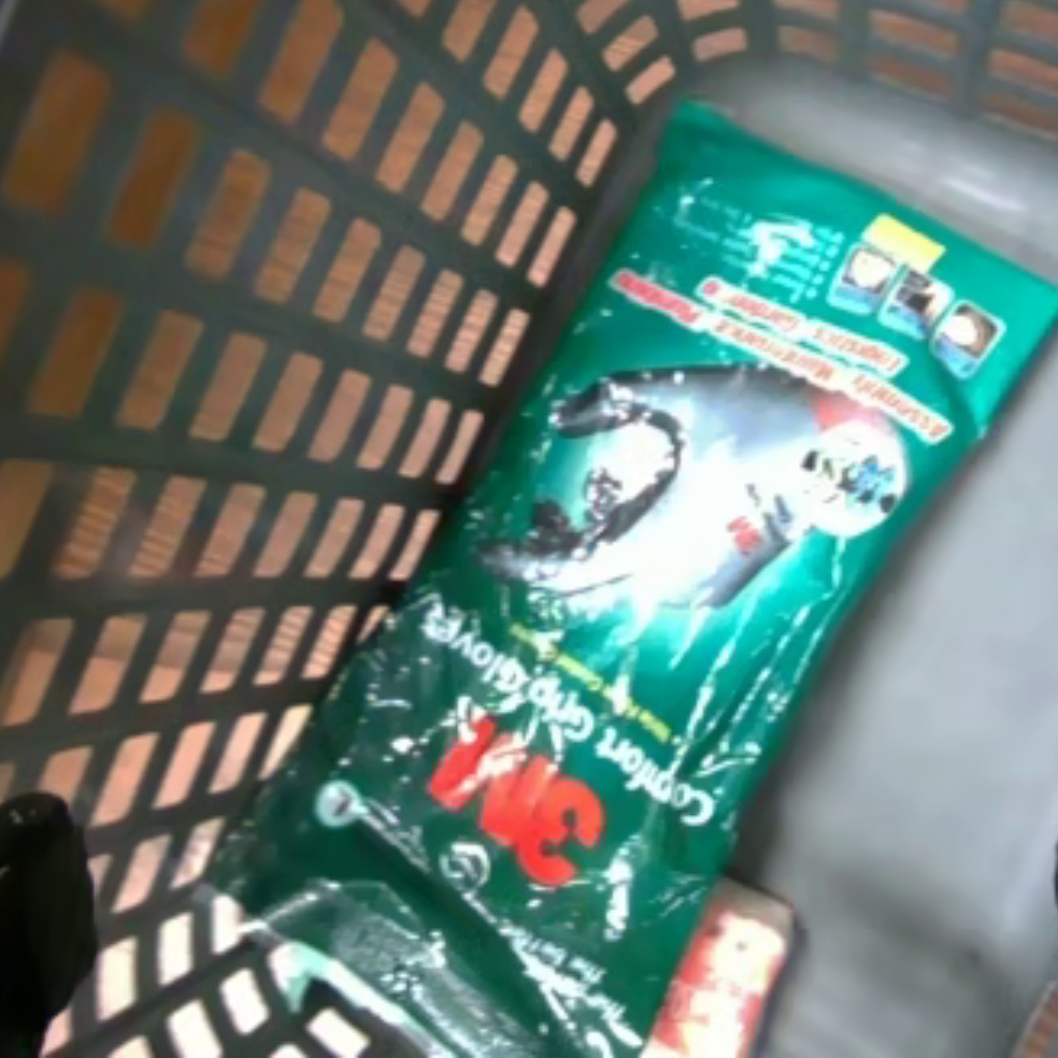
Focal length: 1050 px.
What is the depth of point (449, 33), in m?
0.248
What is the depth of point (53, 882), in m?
0.090
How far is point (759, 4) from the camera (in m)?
0.302
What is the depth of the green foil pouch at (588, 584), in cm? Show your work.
Actual size ≈ 12.4 cm
Edges: (458, 510), (794, 702)
Apparent size = √((794 − 458)² + (702 − 510)²) = 387 px
Depth = focal length × actual size / apparent size = 1050 × 12.4 / 387 = 33.6 cm
